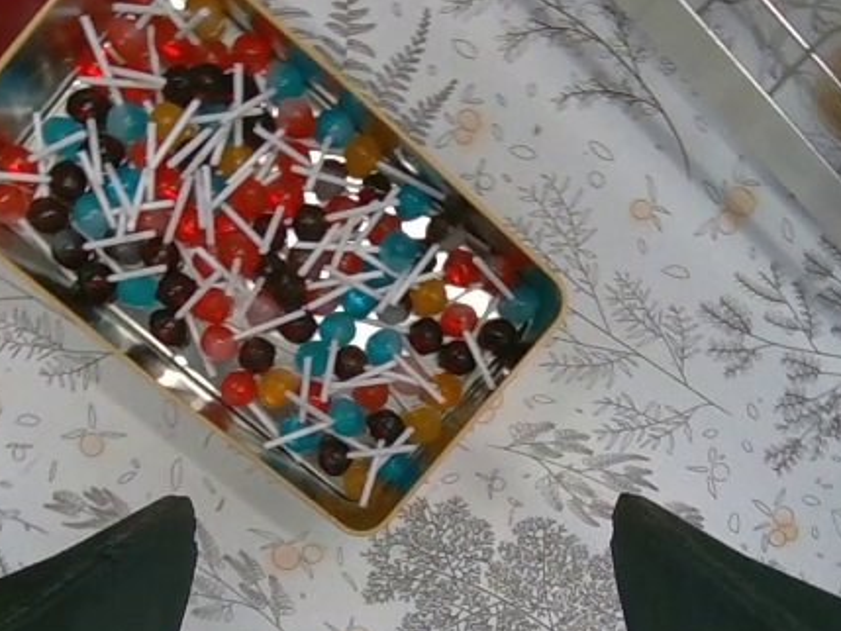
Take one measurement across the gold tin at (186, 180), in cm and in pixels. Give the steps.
True size ≈ 19.5 cm
Edge pixels: (22, 38), (468, 424)
Size in pixels = sqrt((468 - 22)^2 + (424 - 38)^2) = 590 px
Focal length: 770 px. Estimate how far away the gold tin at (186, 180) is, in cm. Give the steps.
Distance = focal length * true size / size in pixels = 770 * 19.5 / 590 = 25.4 cm
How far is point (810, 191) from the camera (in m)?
0.264
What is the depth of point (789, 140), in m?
0.247
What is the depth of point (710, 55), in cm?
24.2
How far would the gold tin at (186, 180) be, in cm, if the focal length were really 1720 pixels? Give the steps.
Distance = focal length * true size / size in pixels = 1720 * 19.5 / 590 = 56.8 cm
